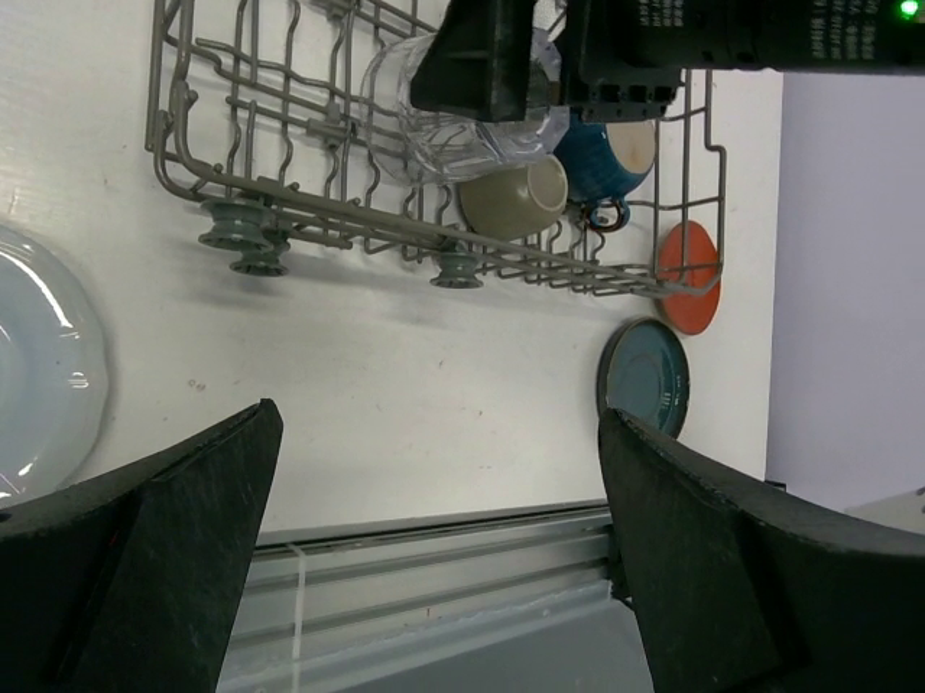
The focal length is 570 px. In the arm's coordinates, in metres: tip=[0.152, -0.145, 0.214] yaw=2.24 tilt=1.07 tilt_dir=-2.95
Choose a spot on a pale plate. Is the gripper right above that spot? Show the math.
Pale plate: pixel (44, 376)
Where the gripper would land: (205, 383)
Offset right in the picture ≈ -0.072 m
Offset up in the picture ≈ 0.005 m
Picture right, in the arm's axes = (cos(yaw), sin(yaw)) = (cos(2.24), sin(2.24)) = (-0.620, 0.784)
Picture up, in the arm's axes = (-sin(yaw), cos(yaw)) = (-0.784, -0.620)
Move = offset right · picture right + offset up · picture up = -0.072 · (-0.620, 0.784) + 0.005 · (-0.784, -0.620) = (0.041, -0.060) m
Goal = tip + move = (0.152, -0.145) + (0.041, -0.060) = (0.193, -0.205) m
Distance to move = √(0.041² + (-0.060)²) = 0.073 m
Lined up (within 0.02 m)? 0.073 ≥ 0.02, so no
